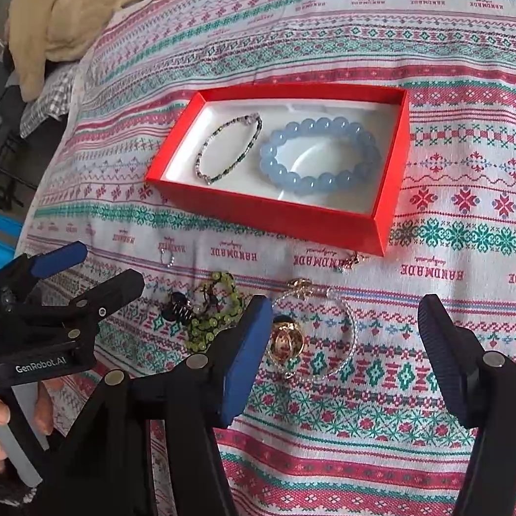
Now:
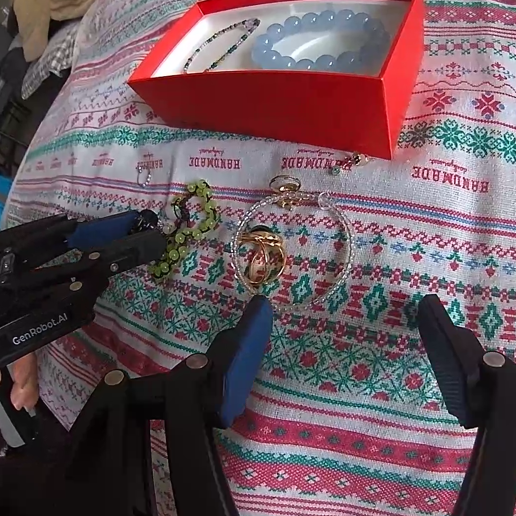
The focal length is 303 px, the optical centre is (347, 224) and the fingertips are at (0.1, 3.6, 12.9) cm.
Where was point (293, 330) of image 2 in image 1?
[314, 395]
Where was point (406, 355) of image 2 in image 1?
[400, 409]
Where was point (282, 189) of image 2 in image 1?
[296, 283]
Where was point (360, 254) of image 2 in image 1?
[361, 336]
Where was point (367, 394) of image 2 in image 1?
[372, 437]
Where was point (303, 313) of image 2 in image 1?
[321, 382]
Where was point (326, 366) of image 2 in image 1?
[341, 421]
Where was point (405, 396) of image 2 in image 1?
[399, 437]
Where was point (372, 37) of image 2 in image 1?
[365, 153]
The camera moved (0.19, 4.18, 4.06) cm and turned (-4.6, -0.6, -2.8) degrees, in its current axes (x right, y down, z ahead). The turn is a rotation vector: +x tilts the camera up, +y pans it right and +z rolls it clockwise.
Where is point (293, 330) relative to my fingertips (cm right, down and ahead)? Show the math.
In image 1: (314, 395)
Lens distortion: too large to triangulate
Depth: about 13.4 cm
Right of the camera: about -2.6 cm
Down from the camera: about 5.0 cm
Offset = (right, down, depth) - fingertips = (-2.6, 5.0, 13.4) - (0.1, 3.6, 12.9) = (-2.7, 1.4, 0.5) cm
Between the fingers? maybe
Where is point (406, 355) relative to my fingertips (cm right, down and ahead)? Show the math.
In image 1: (400, 409)
Lens distortion: too large to triangulate
Depth: about 12.2 cm
Right of the camera: about 2.6 cm
Down from the camera: about 5.7 cm
Offset = (right, down, depth) - fingertips = (2.6, 5.7, 12.2) - (0.1, 3.6, 12.9) = (2.5, 2.1, -0.7) cm
Between the fingers? maybe
